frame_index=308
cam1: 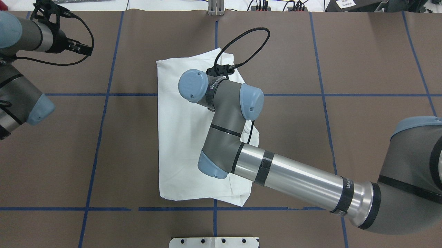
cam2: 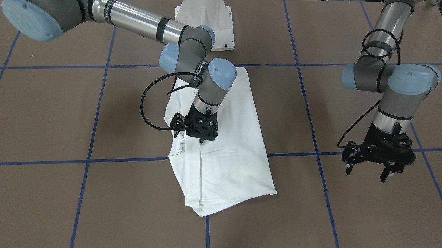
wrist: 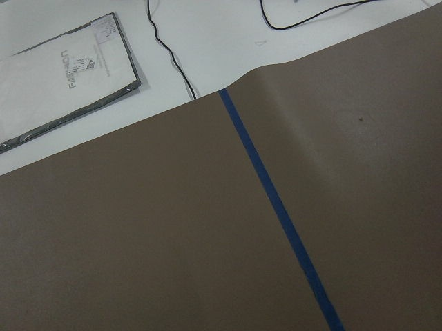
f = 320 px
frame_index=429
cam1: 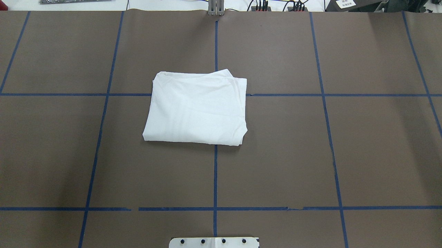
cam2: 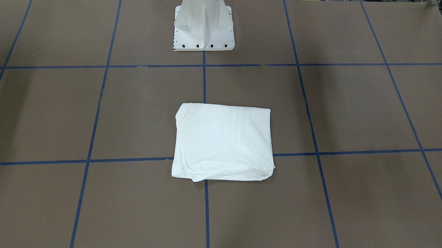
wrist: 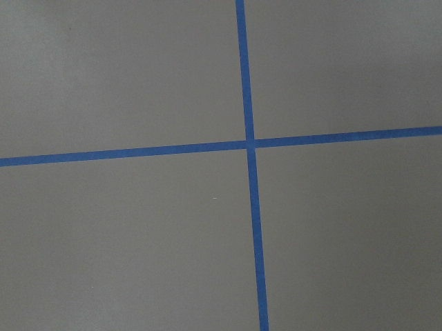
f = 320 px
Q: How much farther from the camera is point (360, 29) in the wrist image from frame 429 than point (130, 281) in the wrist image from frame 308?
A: 7.0cm
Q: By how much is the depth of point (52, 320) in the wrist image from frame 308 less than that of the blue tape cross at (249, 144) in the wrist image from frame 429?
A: 7.3cm
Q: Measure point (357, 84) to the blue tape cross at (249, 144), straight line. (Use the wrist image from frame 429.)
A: approximately 14.3cm
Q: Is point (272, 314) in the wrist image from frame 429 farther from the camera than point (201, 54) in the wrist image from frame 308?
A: no
